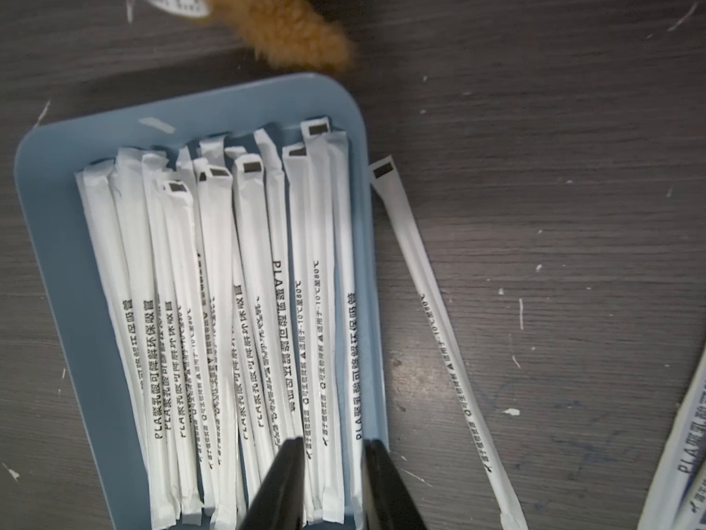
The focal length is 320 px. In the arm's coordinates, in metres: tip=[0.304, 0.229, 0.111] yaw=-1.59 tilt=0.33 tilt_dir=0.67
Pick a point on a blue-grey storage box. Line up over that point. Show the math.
Blue-grey storage box: at (274, 103)
Where the gripper would land: (378, 335)
Offset right in the image ≈ -0.049 m
Offset up in the image ≈ 0.110 m
Image right, in the arm's axes = (cos(yaw), sin(yaw)) = (cos(-1.59), sin(-1.59)) = (-0.019, -1.000)
Image up, in the arm's axes = (-sin(yaw), cos(yaw)) = (1.000, -0.019)
Move = offset right · image right + offset up · image up = -0.049 · (-0.019, -1.000) + 0.110 · (1.000, -0.019) = (0.111, 0.047) m
Target = tip + move = (0.304, 0.229) + (0.111, 0.047) = (0.415, 0.276) m
Length of the move = √(0.111² + 0.047²) = 0.121 m
Lined up to begin with (within 0.02 m)? 0.121 ≥ 0.02, so no
